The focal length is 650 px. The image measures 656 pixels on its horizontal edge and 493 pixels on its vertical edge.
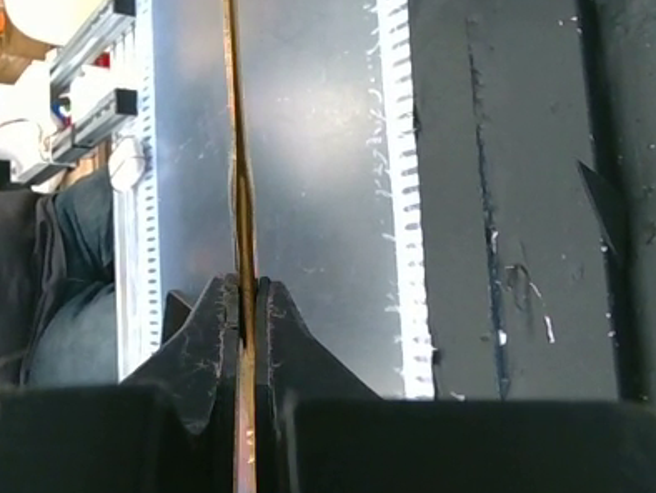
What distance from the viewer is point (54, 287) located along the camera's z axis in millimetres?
881

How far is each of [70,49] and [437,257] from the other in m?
0.608

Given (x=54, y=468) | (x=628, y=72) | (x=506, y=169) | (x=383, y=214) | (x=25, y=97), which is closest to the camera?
(x=54, y=468)

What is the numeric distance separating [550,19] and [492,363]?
172mm

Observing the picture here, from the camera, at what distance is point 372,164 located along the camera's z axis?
413 mm

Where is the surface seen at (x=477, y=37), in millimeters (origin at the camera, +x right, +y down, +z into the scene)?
(78, -111, 348)

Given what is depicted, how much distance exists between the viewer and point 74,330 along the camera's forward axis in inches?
31.95

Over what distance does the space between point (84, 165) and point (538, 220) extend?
2.425 ft

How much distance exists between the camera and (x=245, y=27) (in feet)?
1.743

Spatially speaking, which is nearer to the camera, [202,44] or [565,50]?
[565,50]

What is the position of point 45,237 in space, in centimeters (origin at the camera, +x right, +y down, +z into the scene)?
(-41.8, -1.3, 93.1)

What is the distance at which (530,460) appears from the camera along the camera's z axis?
34 millimetres

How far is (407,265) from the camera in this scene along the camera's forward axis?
15.37 inches

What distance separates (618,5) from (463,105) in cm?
8.9

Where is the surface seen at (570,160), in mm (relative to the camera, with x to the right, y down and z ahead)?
(111, -40, 310)

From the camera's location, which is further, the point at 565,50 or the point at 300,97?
the point at 300,97

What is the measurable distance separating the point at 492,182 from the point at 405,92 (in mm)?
83

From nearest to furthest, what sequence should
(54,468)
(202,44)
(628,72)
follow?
(54,468)
(628,72)
(202,44)

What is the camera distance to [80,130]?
2.490 ft

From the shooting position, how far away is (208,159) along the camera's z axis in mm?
581

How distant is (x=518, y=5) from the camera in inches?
12.88

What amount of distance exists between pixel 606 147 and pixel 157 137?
477 millimetres

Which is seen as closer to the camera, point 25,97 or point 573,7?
point 573,7
